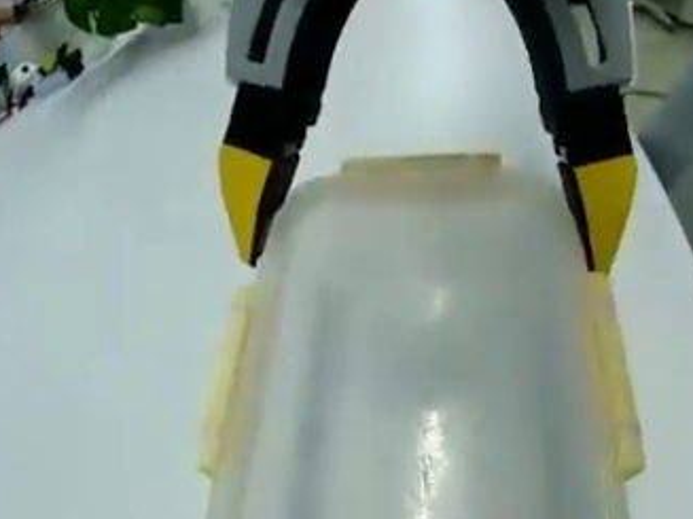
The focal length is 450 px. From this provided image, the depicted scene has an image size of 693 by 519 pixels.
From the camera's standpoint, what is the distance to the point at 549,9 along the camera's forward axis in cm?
10.6

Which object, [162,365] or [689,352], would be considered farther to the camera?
[162,365]

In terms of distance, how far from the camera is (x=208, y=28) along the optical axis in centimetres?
65.3

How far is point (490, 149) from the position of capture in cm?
29.1

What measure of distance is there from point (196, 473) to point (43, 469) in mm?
114

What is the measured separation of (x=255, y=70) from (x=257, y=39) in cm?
1.1

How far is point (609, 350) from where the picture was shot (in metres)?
0.148

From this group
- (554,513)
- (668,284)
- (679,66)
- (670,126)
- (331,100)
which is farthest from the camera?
(679,66)

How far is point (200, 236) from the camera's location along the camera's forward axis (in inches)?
11.35

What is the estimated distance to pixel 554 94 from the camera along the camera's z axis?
0.387ft

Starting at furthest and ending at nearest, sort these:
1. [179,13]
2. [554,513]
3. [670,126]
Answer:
[179,13], [670,126], [554,513]

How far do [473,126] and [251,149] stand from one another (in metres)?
0.214

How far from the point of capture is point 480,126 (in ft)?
1.022

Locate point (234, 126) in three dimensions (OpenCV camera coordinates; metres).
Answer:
(-0.039, -0.047, 0.147)

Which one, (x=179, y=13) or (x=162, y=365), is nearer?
(x=162, y=365)

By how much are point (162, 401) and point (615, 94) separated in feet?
0.771

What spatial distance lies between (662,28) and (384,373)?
3640mm

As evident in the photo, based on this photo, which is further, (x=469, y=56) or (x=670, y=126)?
(x=469, y=56)

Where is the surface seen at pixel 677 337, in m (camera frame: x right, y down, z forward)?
(0.162, 0.031, 0.176)

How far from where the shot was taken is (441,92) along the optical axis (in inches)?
13.94

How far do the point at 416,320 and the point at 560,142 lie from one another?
0.118 metres

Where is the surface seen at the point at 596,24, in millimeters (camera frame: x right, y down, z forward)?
(67, -73, 104)

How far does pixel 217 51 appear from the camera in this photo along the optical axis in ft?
1.805
